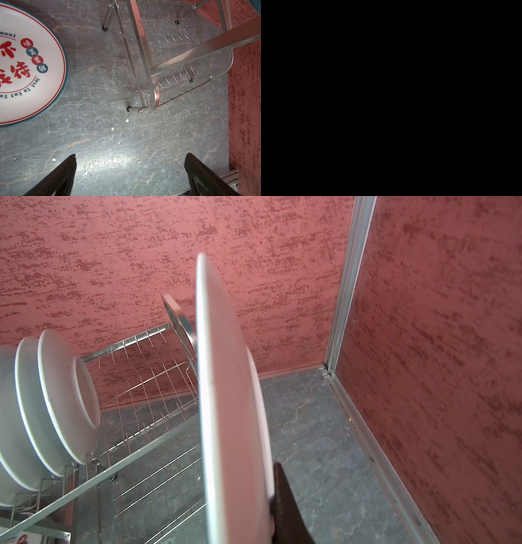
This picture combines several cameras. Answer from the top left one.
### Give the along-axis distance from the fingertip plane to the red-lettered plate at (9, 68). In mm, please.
The approach-axis offset between the TCP and the red-lettered plate at (9, 68) is 137 millimetres.

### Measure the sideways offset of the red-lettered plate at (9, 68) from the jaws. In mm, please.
In the left-right direction, the red-lettered plate at (9, 68) is displaced from the claw by 219 millimetres left.

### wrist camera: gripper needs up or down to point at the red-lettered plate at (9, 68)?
In the gripper's camera frame, the direction toward the red-lettered plate at (9, 68) is up.

